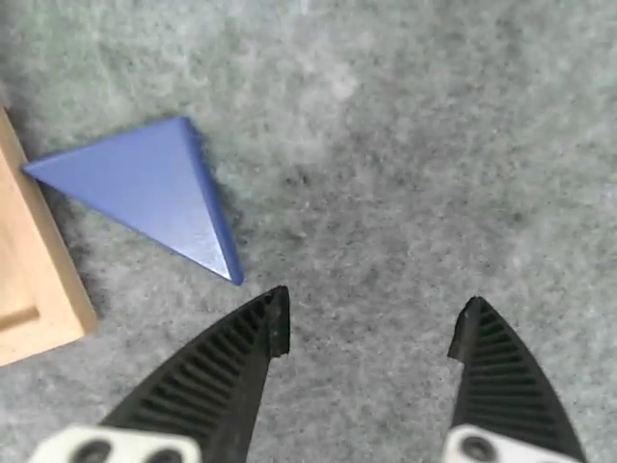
[INFO] sensor-to-desk at column 386, row 145 distance (centimetres): 13
[INFO] the blue triangle at column 155, row 198 z distance from camera (centimetres): 12
[INFO] real distance the blue triangle at column 155, row 198 to the desk at column 386, row 145 (centimetres): 7
[INFO] true distance the point at column 441, row 329 to the point at column 571, row 44 (centimetres): 9
